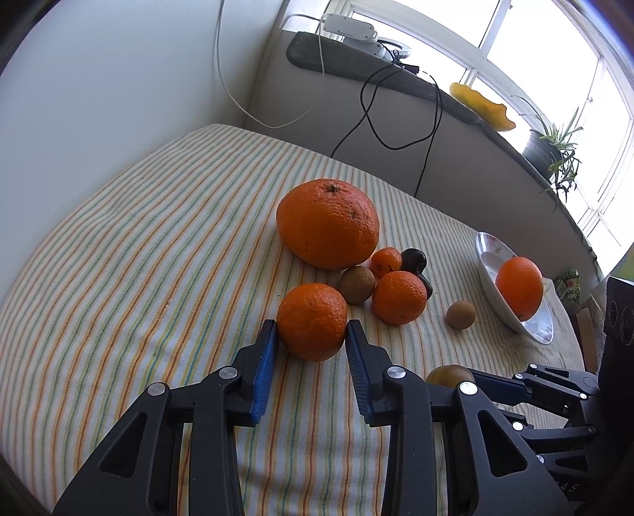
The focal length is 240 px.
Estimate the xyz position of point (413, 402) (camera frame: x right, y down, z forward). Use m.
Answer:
(0.031, 0.043, 0.062)

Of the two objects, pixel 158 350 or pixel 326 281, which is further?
pixel 326 281

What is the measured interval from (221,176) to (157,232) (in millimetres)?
94

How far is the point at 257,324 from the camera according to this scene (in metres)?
0.130

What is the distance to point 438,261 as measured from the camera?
0.241m

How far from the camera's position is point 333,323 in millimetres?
108

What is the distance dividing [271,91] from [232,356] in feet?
1.641

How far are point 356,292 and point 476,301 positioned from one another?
0.164 m

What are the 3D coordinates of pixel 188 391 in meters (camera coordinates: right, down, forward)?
(-0.044, 0.045, 0.070)

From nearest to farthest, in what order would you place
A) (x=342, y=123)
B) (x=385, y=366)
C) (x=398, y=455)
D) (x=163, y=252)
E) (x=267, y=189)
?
(x=398, y=455), (x=385, y=366), (x=163, y=252), (x=267, y=189), (x=342, y=123)

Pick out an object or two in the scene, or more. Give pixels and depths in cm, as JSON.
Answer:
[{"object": "striped worktop", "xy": [139, 246], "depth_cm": 13.3}, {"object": "small orange", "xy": [312, 320], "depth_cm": 10.6}]

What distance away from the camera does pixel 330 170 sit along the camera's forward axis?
297mm

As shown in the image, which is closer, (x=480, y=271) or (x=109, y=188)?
(x=109, y=188)

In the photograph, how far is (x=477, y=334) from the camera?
18.8 cm

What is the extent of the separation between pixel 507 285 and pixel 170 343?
0.296m

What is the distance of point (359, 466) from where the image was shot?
8.8cm

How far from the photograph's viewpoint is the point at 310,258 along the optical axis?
15.6 centimetres

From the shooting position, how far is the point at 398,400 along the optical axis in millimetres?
67
